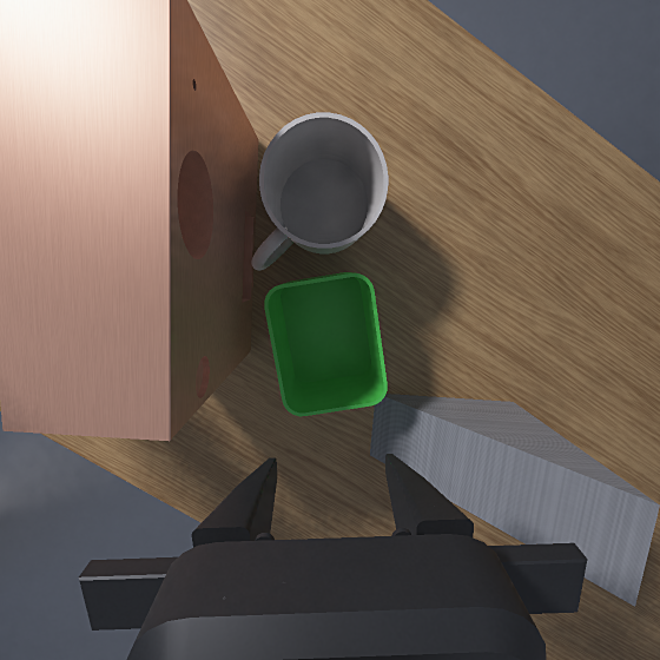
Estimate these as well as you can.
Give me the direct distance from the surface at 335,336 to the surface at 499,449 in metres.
0.168
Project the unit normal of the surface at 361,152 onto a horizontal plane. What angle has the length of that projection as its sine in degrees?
90
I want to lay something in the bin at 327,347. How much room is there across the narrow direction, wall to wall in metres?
0.077
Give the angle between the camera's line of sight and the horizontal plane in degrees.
80
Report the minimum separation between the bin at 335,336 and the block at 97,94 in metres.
0.024
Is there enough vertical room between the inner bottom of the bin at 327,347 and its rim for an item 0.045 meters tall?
yes
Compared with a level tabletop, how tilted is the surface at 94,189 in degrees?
0
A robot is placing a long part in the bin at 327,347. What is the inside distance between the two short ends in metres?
0.098
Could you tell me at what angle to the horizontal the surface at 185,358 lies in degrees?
90
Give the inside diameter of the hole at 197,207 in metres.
0.053
